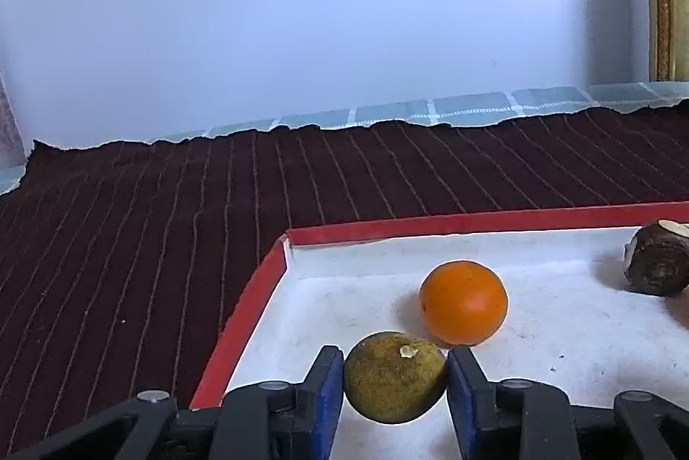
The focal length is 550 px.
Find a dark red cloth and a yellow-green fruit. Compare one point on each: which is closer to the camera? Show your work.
Dark red cloth: pixel (100, 281), depth ≈ 35.7 cm
Yellow-green fruit: pixel (393, 376), depth ≈ 13.9 cm
Depths: 13.9 < 35.7
Closer to the camera: yellow-green fruit
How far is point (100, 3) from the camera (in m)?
0.819
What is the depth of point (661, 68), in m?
0.689
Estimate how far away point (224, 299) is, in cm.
32.6
